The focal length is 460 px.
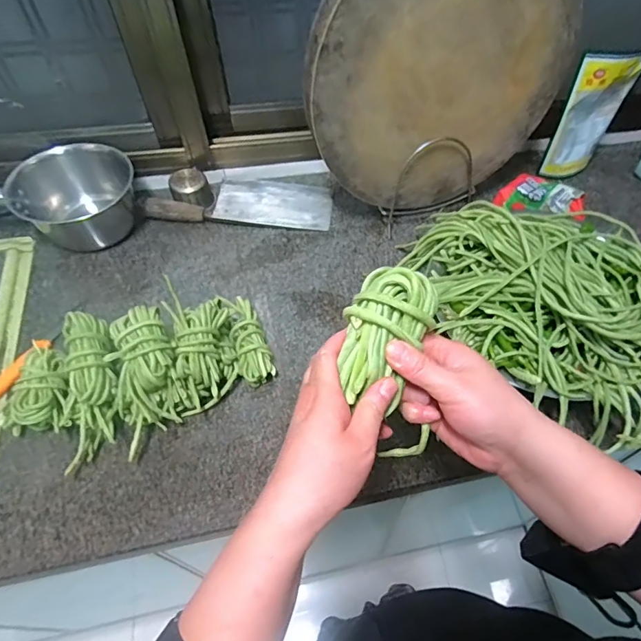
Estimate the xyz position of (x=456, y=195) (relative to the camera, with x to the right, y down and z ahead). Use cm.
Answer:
(23.8, -21.1, 79.4)

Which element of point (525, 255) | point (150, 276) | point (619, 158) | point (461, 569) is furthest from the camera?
point (461, 569)

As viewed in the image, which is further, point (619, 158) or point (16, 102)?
point (619, 158)

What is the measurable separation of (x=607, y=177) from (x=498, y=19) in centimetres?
44.9

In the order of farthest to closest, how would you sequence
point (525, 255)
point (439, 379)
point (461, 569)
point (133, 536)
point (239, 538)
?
point (461, 569) → point (525, 255) → point (133, 536) → point (439, 379) → point (239, 538)

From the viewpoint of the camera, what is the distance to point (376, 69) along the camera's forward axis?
1.930ft

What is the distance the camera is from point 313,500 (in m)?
0.27

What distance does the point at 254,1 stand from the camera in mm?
717

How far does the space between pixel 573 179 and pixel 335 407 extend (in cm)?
81.0

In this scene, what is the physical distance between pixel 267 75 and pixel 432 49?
305mm

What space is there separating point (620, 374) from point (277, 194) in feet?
1.99

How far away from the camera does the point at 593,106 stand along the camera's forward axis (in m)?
0.77

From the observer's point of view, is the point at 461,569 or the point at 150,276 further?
the point at 461,569

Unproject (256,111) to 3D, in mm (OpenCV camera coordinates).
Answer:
(-104, -349, 835)

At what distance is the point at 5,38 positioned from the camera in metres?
0.70

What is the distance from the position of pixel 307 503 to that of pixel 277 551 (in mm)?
31

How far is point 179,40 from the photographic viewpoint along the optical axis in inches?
27.22

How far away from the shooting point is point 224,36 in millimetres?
750

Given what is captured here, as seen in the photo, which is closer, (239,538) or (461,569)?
(239,538)

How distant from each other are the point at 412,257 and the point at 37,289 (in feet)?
1.83

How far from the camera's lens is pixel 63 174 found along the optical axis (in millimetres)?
749

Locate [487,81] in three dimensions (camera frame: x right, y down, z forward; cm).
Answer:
(23.2, -32.4, 64.4)

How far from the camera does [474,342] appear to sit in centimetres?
54.1
